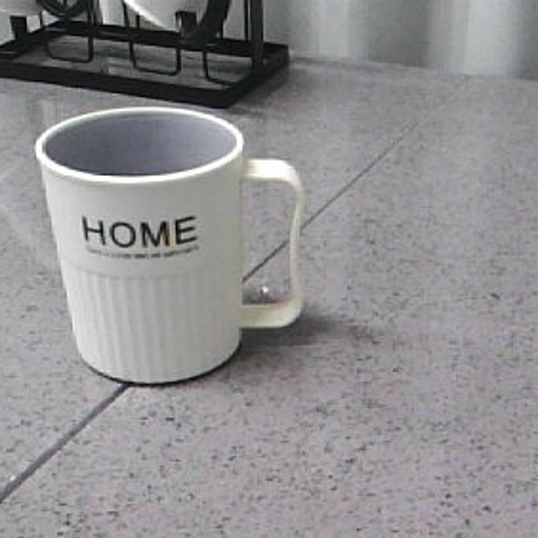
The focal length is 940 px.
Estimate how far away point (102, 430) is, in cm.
38.3
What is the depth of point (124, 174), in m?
0.416
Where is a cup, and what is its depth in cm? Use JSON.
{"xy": [144, 184], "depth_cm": 35.0}
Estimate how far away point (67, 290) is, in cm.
39.9
